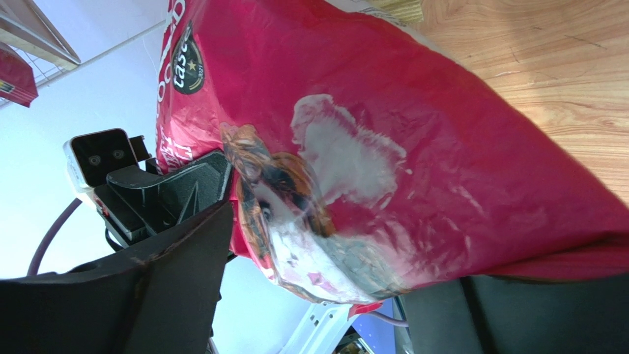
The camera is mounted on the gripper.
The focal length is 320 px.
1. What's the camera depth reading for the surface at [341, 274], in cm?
Approximately 10.4 centimeters.
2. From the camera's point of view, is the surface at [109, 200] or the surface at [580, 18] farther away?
The surface at [109, 200].
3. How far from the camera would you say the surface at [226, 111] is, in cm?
Approximately 11.6 centimeters.
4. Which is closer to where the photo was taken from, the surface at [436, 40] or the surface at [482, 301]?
The surface at [482, 301].
